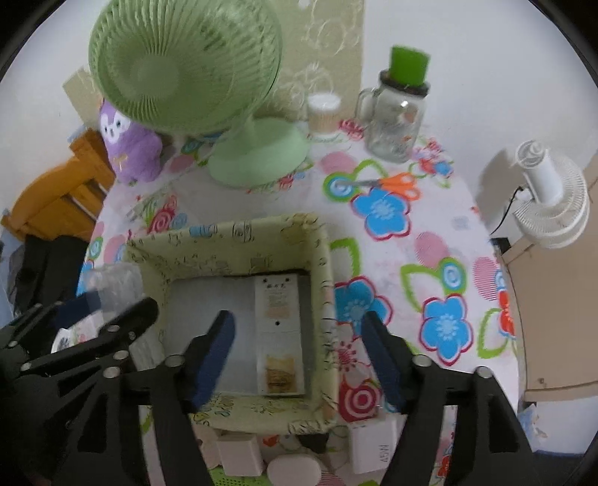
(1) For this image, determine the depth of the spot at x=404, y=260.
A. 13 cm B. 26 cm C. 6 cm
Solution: B
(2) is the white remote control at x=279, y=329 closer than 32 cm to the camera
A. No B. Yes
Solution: B
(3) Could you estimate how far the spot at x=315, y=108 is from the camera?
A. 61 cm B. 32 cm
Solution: B
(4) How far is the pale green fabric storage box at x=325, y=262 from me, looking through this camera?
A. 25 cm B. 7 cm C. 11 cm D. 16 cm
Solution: D
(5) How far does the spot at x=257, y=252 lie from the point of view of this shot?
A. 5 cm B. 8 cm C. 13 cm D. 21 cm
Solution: D
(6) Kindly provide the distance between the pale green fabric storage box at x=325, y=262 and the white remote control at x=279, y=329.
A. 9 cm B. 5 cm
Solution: A
